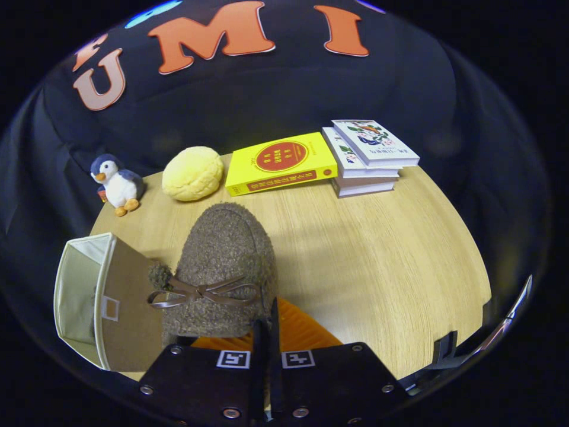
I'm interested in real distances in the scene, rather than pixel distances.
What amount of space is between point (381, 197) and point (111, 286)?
0.554 metres

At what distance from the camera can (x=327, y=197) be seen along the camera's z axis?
44.0 cm

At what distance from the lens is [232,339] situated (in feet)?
0.267

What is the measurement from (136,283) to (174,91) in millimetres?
618

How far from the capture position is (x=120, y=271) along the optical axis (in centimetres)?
19.4

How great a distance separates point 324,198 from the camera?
0.440 metres

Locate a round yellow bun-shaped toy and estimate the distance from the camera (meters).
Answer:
(192, 172), 0.408 meters

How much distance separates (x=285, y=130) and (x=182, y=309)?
0.635 m

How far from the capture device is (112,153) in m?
0.573

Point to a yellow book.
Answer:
[279,163]

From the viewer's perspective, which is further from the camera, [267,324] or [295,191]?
[295,191]

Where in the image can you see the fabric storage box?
(102, 300)

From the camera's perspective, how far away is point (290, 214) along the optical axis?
418 mm

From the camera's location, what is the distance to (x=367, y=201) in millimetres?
419

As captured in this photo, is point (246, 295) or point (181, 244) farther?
point (181, 244)

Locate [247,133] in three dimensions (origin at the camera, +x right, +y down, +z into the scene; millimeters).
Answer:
(-118, -309, 592)

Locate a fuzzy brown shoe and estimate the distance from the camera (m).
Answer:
[223,261], 0.129 m

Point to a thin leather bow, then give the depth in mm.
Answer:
[202,292], 107 mm

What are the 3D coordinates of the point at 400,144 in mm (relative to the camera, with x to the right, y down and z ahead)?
(317, -215, 429)

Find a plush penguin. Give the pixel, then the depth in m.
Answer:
[118, 184], 0.415 m

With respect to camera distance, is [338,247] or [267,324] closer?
[267,324]

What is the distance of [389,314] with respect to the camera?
253 mm

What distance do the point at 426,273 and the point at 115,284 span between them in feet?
1.707
